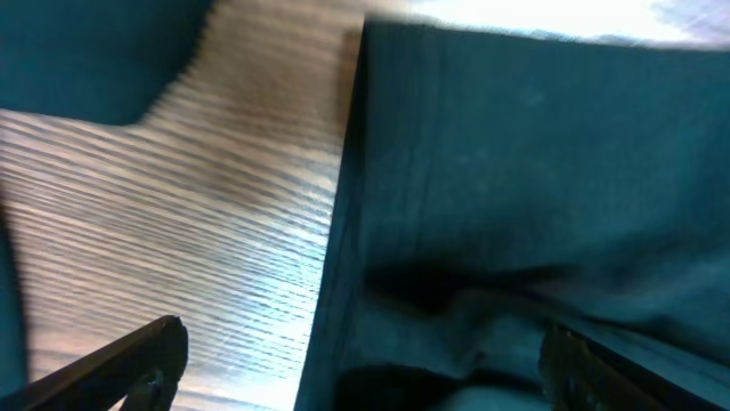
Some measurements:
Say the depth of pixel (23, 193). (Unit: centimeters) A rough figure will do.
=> 13 centimeters
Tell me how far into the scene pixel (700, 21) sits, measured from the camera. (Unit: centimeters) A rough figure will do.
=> 11 centimeters
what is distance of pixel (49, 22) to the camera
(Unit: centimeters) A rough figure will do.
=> 10 centimeters
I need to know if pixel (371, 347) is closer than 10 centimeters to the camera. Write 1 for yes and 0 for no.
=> 0
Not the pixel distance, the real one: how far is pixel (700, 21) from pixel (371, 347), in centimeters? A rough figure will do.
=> 15 centimeters
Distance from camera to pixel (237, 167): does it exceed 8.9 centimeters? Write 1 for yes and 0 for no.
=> 1
